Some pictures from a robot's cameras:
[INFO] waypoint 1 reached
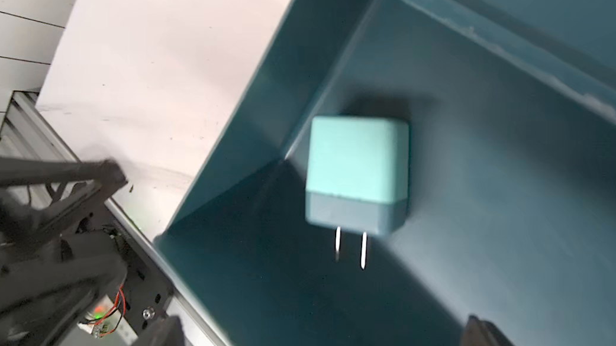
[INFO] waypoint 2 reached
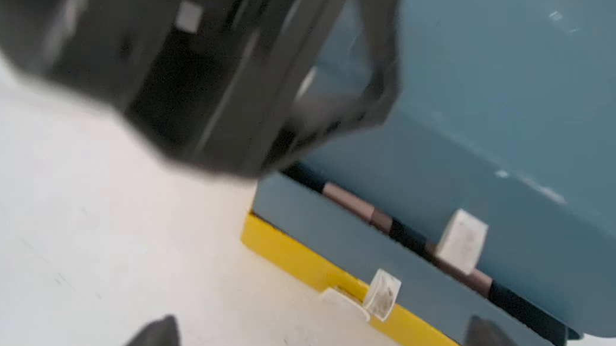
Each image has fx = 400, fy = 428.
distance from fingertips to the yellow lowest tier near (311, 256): 18.5 centimetres
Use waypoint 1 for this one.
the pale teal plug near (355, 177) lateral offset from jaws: right: 1.2 centimetres
